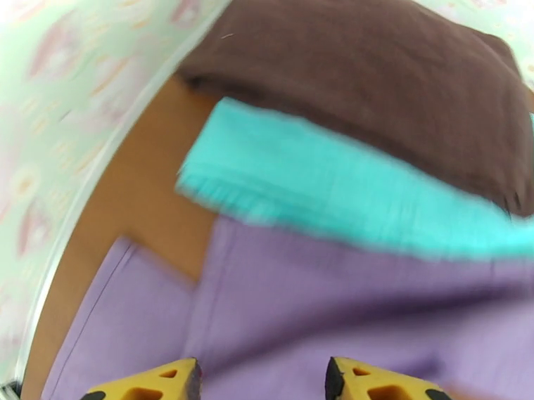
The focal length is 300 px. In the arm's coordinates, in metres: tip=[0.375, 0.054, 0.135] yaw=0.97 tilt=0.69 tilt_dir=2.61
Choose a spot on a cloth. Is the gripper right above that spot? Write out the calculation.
Cloth: pixel (284, 301)
Going straight down, the gripper lands at: (280, 322)
Offset right in the picture ≈ 0.004 m
Offset up in the picture ≈ 0.016 m
Picture right, in the arm's axes = (cos(yaw), sin(yaw)) = (cos(0.97), sin(0.97)) = (0.565, 0.825)
Picture up, in the arm's axes = (-sin(yaw), cos(yaw)) = (-0.825, 0.565)
Move = offset right × picture right + offset up × picture up = 0.004 × (0.565, 0.825) + 0.016 × (-0.825, 0.565) = (-0.011, 0.012) m
Target = tip + move = (0.375, 0.054) + (-0.011, 0.012) = (0.364, 0.066) m
Length of the move = √((-0.011)² + 0.012²) = 0.016 m
Lined up (within 0.02 m)? 0.016 < 0.02, so yes
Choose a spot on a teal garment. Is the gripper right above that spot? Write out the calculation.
Teal garment: pixel (260, 166)
Going straight down, the gripper lands at: (280, 322)
Offset right in the picture ≈ -0.014 m
Offset up in the picture ≈ 0.112 m
Picture right, in the arm's axes = (cos(yaw), sin(yaw)) = (cos(0.97), sin(0.97)) = (0.565, 0.825)
Picture up, in the arm's axes = (-sin(yaw), cos(yaw)) = (-0.825, 0.565)
Move = offset right × picture right + offset up × picture up = -0.014 × (0.565, 0.825) + 0.112 × (-0.825, 0.565) = (-0.100, 0.052) m
Target = tip + move = (0.375, 0.054) + (-0.100, 0.052) = (0.275, 0.106) m
Length of the move = √((-0.100)² + 0.052²) = 0.113 m
Lined up (within 0.02 m)? 0.113 ≥ 0.02, so no
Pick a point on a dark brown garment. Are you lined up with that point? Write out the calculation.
Dark brown garment: pixel (428, 89)
Going straight down, the gripper lands at: (280, 322)
Offset right in the picture ≈ 0.120 m
Offset up in the picture ≈ 0.172 m
Picture right, in the arm's axes = (cos(yaw), sin(yaw)) = (cos(0.97), sin(0.97)) = (0.565, 0.825)
Picture up, in the arm's axes = (-sin(yaw), cos(yaw)) = (-0.825, 0.565)
Move = offset right × picture right + offset up × picture up = 0.120 × (0.565, 0.825) + 0.172 × (-0.825, 0.565) = (-0.074, 0.196) m
Target = tip + move = (0.375, 0.054) + (-0.074, 0.196) = (0.301, 0.250) m
Length of the move = √((-0.074)² + 0.196²) = 0.210 m
Lined up (within 0.02 m)? 0.210 ≥ 0.02, so no
